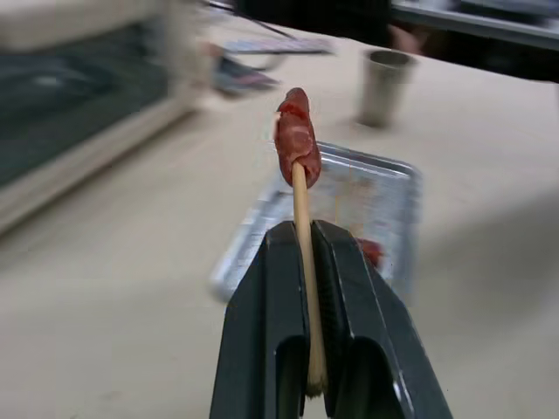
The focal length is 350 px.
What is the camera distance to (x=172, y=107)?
0.391 m

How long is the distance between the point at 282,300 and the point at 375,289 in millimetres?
19

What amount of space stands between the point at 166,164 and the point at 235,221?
113 millimetres

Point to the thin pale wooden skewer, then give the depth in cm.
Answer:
(304,229), 9.4 cm

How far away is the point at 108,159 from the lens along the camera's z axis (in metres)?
0.335

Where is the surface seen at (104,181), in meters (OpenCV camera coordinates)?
(-0.167, -0.030, 0.330)

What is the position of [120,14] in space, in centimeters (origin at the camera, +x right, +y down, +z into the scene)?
(-12.6, -16.0, 27.4)

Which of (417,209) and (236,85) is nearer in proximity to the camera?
(417,209)

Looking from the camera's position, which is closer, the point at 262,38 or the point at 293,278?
the point at 293,278

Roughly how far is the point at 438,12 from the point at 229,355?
1282 mm

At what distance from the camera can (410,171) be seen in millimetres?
367

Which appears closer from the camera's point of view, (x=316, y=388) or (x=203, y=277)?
(x=316, y=388)

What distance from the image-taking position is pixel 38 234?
27.7 centimetres

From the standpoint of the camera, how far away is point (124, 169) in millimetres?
344

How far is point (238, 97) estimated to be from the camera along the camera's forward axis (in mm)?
486

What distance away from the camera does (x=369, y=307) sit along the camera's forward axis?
2.53 inches

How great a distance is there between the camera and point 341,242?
0.078m

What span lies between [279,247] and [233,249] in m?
0.203
